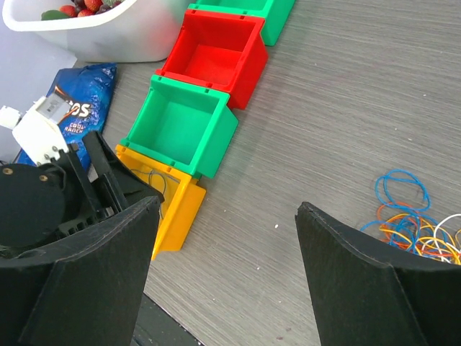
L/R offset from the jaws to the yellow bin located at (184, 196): 6.1 cm to the left
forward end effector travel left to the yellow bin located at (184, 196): 13.8 cm
